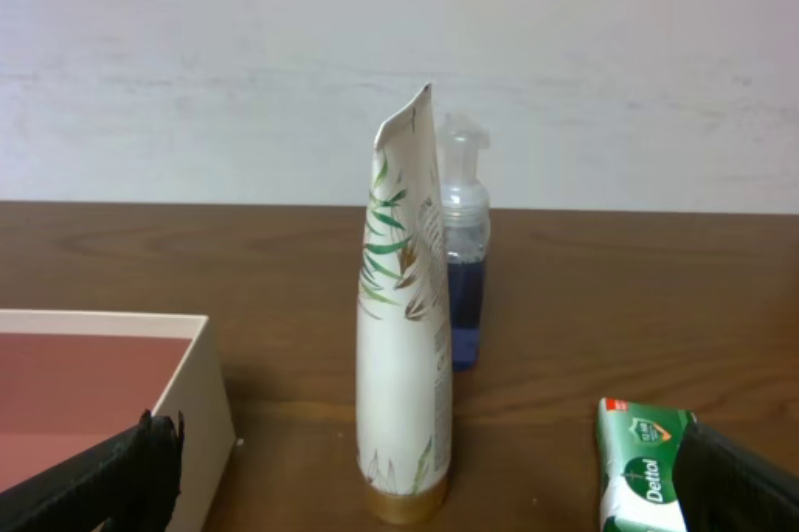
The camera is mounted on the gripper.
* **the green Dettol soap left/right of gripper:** right
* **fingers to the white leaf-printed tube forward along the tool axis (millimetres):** 104
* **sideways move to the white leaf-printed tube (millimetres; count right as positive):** -9
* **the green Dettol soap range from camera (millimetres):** 290
